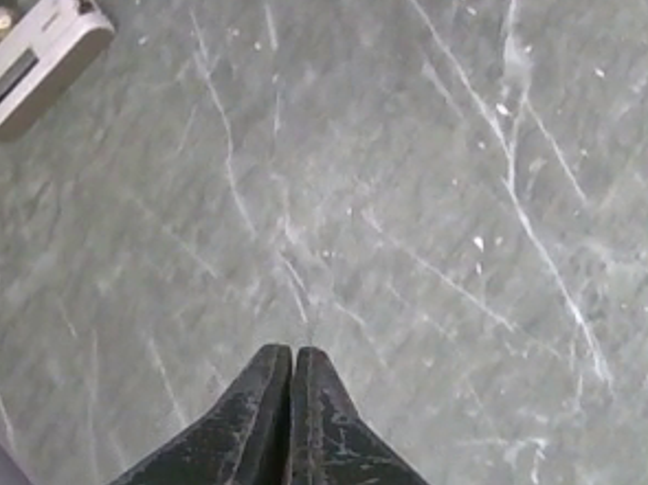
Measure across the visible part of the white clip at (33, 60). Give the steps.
Actual size ≈ 4.4 cm
Edge pixels: (7, 35), (63, 90)
Apparent size = √((63 - 7)² + (90 - 35)²) = 78 px
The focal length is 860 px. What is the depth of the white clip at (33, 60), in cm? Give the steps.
Depth = focal length · actual size / apparent size = 860 · 4.4 / 78 = 48.5 cm
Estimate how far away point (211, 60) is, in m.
0.486
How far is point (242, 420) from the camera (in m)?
0.110
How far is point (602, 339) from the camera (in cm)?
42.0
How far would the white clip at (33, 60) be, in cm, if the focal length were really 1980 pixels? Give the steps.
Depth = focal length · actual size / apparent size = 1980 · 4.4 / 78 = 111.7 cm
